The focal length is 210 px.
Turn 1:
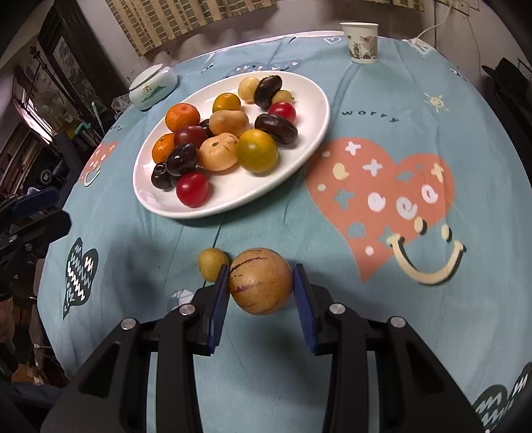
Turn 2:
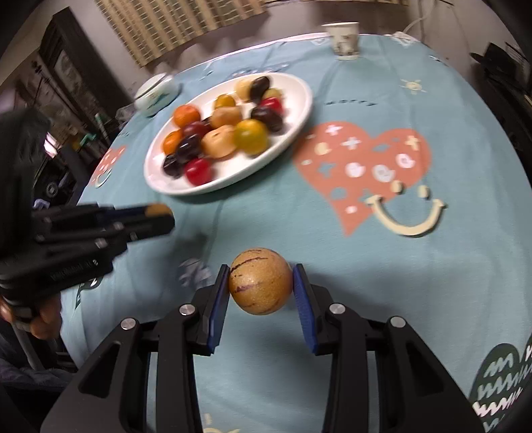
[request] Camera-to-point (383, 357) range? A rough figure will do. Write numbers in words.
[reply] Two inches.
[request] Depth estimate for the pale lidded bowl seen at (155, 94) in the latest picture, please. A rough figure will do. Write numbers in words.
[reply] Sixteen inches.
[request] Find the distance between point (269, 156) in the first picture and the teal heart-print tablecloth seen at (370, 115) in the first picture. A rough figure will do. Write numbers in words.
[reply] Six inches.
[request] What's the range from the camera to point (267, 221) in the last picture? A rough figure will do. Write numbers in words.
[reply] Eight inches.
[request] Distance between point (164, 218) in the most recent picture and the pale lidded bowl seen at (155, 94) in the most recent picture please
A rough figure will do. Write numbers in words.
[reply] Eighteen inches.
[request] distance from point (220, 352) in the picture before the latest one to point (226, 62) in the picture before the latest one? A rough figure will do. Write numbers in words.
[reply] Twenty-two inches.
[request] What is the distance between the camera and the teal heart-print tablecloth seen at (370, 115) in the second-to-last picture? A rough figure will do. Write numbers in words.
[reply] Eight inches.
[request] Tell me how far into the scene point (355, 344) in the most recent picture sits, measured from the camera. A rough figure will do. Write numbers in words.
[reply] Two inches.
